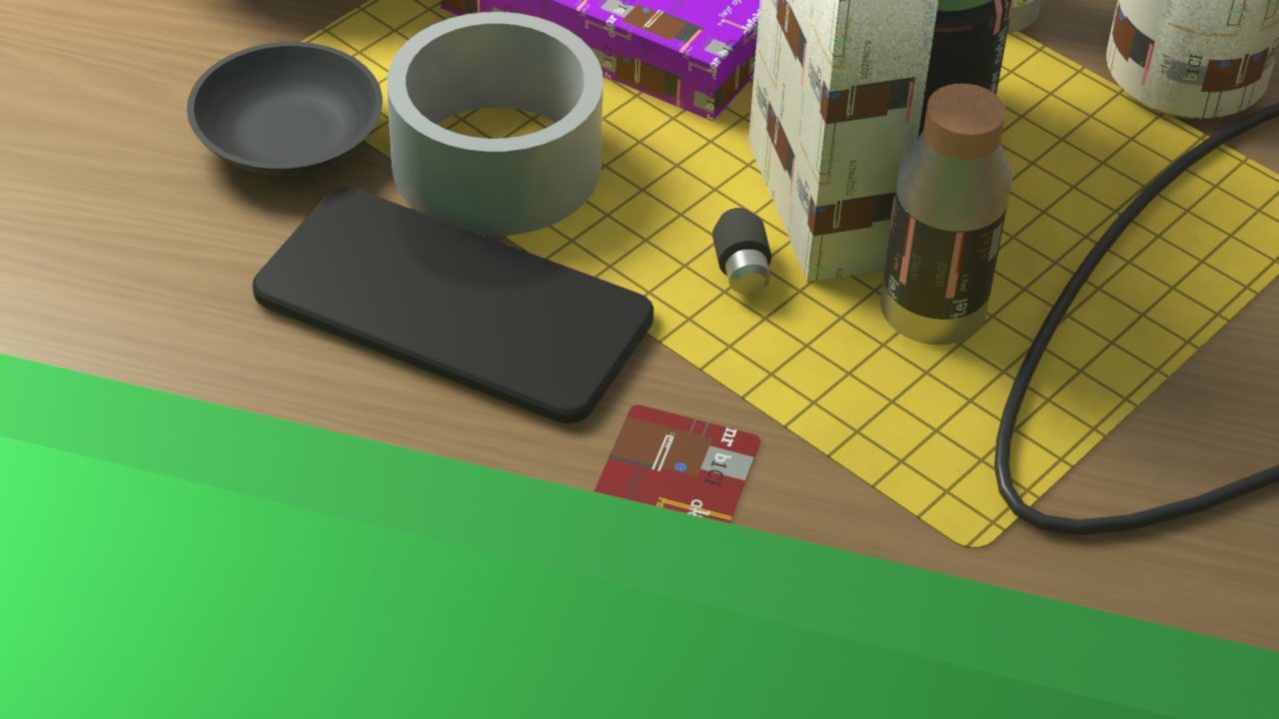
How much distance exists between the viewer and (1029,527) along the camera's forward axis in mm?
917

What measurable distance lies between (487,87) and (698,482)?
238mm

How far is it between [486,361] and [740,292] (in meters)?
0.112

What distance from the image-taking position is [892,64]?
3.035 ft

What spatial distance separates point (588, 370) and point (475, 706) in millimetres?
477

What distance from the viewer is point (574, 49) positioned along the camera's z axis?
3.378 feet

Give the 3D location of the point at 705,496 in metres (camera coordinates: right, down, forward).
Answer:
(0.026, 0.053, 0.921)

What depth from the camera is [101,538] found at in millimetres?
476

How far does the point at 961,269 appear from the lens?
950 mm

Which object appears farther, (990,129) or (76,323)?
(76,323)

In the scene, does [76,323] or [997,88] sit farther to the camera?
[997,88]

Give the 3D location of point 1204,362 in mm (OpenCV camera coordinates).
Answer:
(232, 1, 980)

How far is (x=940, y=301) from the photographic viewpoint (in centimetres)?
96.2

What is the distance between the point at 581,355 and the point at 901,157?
0.152 metres

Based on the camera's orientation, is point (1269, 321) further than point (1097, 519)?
Yes

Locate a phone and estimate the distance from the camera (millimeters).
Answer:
[456,304], 977 millimeters

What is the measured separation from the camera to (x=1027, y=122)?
3.540 ft

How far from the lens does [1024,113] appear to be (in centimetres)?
108.3
